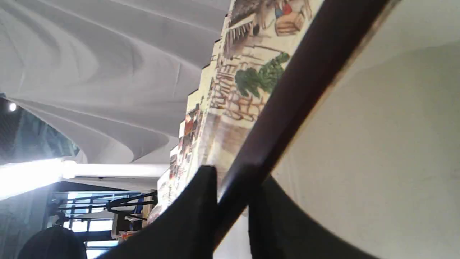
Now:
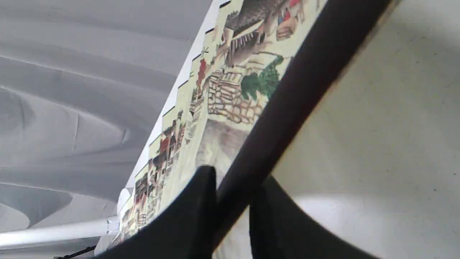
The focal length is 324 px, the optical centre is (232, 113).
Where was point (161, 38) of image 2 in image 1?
out of view
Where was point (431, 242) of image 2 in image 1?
out of view
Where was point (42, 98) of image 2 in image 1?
[150, 45]
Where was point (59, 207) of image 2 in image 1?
[158, 146]
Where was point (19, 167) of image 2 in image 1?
[128, 107]
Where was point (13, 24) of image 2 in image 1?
out of view
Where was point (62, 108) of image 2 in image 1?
[166, 56]
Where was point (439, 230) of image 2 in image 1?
out of view
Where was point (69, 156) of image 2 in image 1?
[170, 102]
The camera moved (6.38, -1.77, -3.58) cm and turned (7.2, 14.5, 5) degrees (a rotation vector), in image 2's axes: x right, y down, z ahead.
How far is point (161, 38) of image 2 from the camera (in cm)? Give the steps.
Match in image 1: out of view, so can't triangulate
Depth by eye ≈ 137.5 cm
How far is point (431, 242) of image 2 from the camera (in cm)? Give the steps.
Match in image 1: out of view, so can't triangulate
Depth by eye ≈ 17.0 cm
